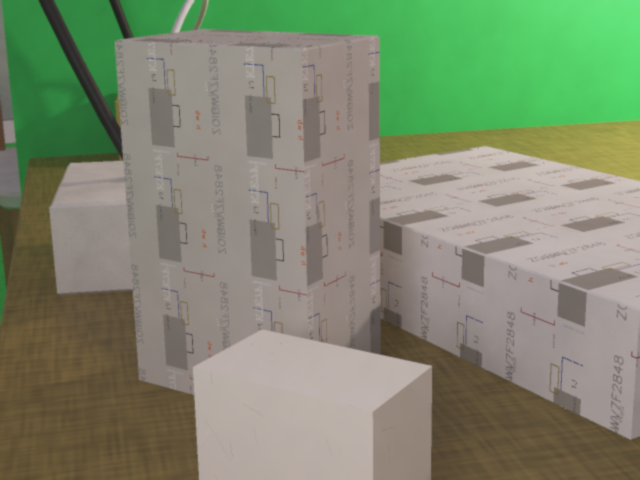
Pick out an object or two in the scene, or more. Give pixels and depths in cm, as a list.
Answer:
- box (250, 191): 43.2 cm

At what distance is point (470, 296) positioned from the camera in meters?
0.50

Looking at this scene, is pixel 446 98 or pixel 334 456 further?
pixel 446 98

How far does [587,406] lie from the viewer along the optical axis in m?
0.45

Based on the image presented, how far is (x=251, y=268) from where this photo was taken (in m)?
0.44

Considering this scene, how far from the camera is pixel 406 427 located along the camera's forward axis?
35.1cm

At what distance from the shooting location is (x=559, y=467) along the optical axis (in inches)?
16.10

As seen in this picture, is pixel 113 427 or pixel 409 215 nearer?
pixel 113 427

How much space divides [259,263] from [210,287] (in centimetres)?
3.1

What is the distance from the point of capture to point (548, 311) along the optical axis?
1.500 ft

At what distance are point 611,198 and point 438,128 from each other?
530 millimetres

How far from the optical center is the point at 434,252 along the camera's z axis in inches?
20.44

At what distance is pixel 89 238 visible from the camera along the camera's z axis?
0.61 m

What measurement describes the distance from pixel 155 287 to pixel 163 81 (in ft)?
0.31

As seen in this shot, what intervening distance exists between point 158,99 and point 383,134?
662 mm

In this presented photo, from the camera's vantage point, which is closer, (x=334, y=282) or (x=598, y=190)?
(x=334, y=282)

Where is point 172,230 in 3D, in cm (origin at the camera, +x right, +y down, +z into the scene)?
(-6.5, -0.4, 46.1)

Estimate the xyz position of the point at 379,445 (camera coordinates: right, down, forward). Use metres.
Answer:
(0.019, 0.066, 0.336)
